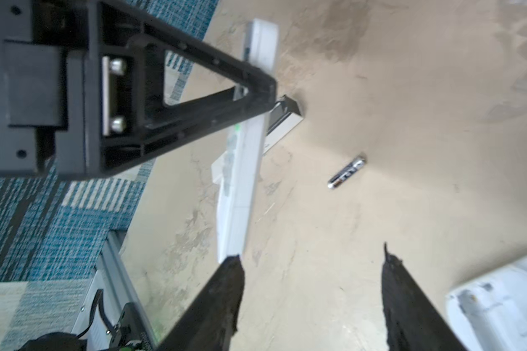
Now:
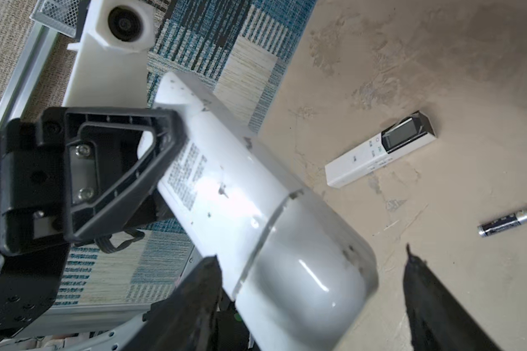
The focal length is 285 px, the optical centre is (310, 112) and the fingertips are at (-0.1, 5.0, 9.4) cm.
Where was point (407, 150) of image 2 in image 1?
[281, 134]
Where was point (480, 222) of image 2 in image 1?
[330, 177]
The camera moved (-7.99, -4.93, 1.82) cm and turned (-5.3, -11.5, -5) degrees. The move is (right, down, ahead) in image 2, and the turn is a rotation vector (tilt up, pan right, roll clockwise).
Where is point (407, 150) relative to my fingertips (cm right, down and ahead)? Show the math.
Match in image 1: (281, 134)
Lens distortion: small
With the camera's turn undone = (281, 134) rotated by (5.3, 11.5, 5) degrees = (338, 107)
Disparity in x = 338 − 407 = -69 px
Pixels from centre = 338 − 310 = 28 px
Depth = (focal length × move right − pixels from centre × move ahead) ÷ disparity = (285 × (-7.99) − 28 × 1.82) ÷ (-69) = (-2277.15 − 50.96) ÷ (-69) = -2328.11 ÷ (-69) = 33.7 cm
Right of the camera ≈ 11.6 cm
Down from the camera ≈ 4.2 cm
Offset = (right, down, depth) − fingertips = (11.6, 4.2, 33.7) − (-0.1, 5.0, 9.4) = (11.7, -0.8, 24.3) cm
If I closed now, would that point be between the fingertips? no
